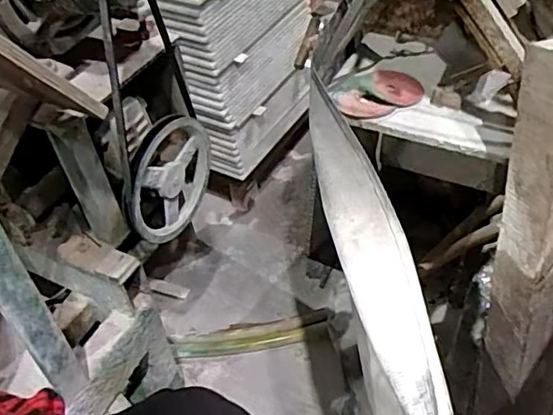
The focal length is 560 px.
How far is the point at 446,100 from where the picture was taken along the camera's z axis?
0.796 metres

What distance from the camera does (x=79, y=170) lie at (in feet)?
2.550

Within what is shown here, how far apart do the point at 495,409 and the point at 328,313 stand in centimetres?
55.3

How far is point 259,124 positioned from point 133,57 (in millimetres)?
616

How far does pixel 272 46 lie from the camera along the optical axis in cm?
138.5

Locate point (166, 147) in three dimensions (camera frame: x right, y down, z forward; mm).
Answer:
(-197, -108, 1013)

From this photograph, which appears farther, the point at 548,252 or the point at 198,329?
the point at 198,329

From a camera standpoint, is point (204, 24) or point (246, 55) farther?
point (246, 55)

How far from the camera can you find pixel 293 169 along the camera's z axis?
1700 millimetres

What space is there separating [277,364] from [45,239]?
0.610 meters

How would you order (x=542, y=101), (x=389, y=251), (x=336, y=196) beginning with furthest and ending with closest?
(x=336, y=196) → (x=389, y=251) → (x=542, y=101)

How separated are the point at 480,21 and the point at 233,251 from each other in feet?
3.219

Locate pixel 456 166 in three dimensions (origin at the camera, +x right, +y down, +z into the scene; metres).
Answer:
(0.283, -0.065, 0.881)

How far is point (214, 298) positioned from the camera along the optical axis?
140.9 centimetres

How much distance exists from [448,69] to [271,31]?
64.1 centimetres

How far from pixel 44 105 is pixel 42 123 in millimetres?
26

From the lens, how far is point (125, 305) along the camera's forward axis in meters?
0.910

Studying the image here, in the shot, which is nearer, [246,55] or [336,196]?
[336,196]

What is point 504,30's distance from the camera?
0.655 m

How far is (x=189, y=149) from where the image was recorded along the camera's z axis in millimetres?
919

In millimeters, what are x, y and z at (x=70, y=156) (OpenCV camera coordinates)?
(-274, -68, 754)

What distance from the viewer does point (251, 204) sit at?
1.593 m

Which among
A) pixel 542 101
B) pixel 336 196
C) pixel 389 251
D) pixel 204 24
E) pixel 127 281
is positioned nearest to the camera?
pixel 542 101
